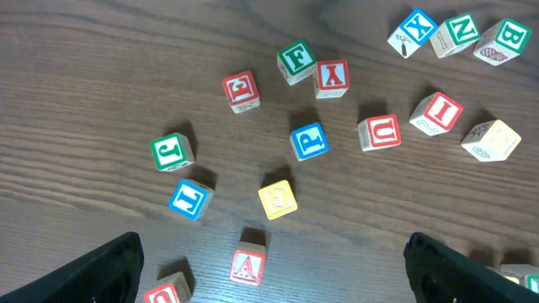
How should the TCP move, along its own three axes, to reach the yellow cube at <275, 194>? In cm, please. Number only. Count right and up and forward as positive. [0.5, -7.9, 14.6]
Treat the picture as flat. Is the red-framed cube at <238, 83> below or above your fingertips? Above.
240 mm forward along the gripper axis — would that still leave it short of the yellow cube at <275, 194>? No.
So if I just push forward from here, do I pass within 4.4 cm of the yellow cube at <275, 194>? No.
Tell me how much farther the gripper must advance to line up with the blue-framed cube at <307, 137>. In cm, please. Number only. 17.4
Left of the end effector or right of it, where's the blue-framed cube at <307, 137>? right
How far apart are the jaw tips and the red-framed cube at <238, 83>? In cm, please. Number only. 20.5
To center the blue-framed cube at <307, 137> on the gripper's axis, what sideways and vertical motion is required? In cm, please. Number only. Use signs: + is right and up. [3.6, -3.2]
